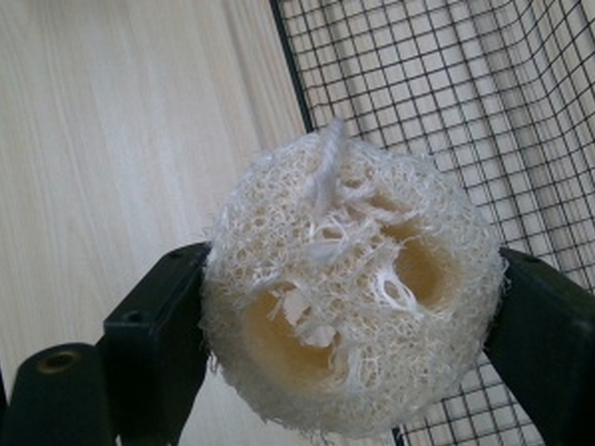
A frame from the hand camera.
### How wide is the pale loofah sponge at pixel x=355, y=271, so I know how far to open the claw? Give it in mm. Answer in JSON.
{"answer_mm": 51}

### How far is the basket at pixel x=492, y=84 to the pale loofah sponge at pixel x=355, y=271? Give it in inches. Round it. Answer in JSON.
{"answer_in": 10}

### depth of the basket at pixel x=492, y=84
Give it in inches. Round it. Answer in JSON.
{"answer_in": 11}

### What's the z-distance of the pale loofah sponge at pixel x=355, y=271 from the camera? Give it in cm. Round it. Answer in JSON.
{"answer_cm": 7}

